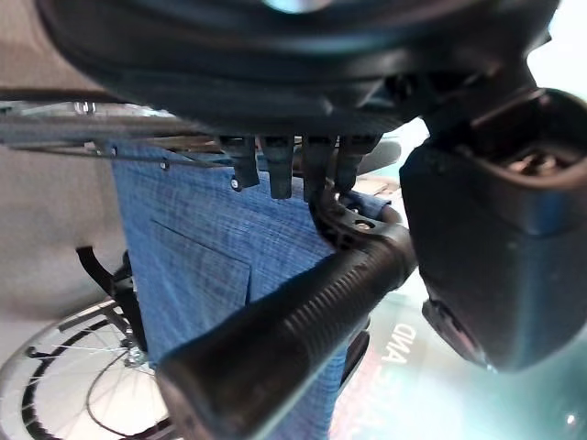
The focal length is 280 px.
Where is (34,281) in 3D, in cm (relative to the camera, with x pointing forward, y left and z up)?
(67.1, 65.9, -13.1)

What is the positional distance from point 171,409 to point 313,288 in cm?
4.8

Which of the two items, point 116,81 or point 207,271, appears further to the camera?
point 207,271

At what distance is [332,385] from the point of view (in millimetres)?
215

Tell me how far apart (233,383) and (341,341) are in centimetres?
3.7

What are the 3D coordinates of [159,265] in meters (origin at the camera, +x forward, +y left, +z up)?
(0.391, 0.206, -0.052)

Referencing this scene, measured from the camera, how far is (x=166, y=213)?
35.2 centimetres

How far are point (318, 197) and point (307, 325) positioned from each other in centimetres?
8.4

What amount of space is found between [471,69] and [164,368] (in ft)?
0.281

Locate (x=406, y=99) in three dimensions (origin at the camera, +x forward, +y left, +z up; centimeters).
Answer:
(5.9, -2.1, 2.7)

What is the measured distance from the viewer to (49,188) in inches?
25.76

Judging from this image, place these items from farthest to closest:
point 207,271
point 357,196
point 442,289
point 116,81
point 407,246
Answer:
point 207,271, point 357,196, point 407,246, point 442,289, point 116,81

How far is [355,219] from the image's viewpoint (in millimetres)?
147

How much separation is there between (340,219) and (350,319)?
65 millimetres

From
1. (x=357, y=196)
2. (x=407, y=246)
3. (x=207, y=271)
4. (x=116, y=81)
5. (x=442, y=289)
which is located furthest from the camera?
(x=207, y=271)

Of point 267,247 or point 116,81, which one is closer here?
point 116,81

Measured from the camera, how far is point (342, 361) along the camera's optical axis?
21.2cm

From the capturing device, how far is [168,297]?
1.302ft

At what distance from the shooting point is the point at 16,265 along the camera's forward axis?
632mm

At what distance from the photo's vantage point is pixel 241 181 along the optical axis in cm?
14.7

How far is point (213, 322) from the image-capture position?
1.109ft

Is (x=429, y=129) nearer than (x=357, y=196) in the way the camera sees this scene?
Yes

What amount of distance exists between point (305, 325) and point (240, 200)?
20.8 centimetres
